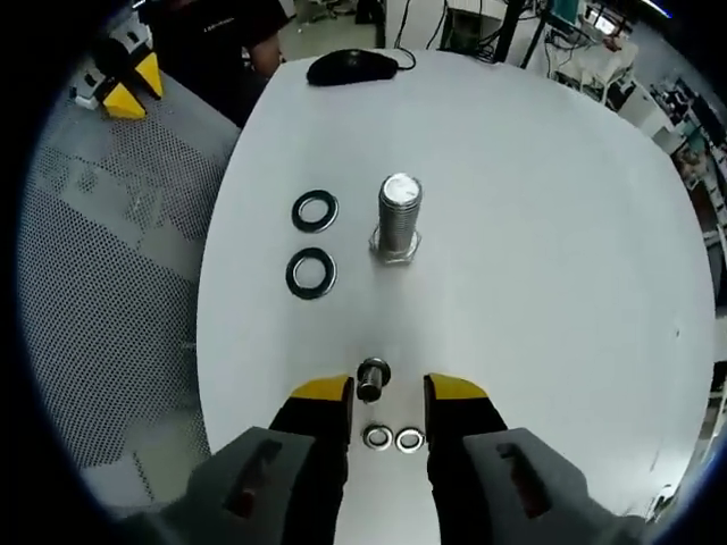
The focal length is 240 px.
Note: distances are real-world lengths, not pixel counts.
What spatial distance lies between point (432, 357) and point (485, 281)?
0.206 feet

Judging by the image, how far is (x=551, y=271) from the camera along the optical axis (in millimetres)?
154

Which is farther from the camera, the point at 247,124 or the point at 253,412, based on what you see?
the point at 247,124

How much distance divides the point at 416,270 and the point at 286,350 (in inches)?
3.96

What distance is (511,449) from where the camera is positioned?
43 millimetres

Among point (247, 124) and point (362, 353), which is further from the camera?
point (247, 124)

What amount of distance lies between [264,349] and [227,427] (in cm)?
7.7

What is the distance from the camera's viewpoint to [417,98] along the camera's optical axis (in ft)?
0.688

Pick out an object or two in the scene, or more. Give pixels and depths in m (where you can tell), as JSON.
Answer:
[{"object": "small threaded stud", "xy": [372, 377]}, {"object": "white table", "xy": [545, 228], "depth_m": 0.164}, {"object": "black mouse", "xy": [352, 66], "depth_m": 0.201}, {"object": "larger stud", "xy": [398, 216], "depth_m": 0.104}]

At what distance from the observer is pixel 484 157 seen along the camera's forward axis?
18.4cm

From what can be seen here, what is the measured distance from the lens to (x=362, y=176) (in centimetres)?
17.8

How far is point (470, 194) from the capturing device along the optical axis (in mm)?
172

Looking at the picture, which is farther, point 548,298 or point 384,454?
point 548,298

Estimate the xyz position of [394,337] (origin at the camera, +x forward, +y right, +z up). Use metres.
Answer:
(0.145, 0.010, -0.042)

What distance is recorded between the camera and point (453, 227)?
0.540ft

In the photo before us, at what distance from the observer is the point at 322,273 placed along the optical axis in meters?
0.157

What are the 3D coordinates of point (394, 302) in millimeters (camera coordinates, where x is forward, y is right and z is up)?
(151, 10, -20)

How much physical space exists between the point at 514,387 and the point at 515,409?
17 mm
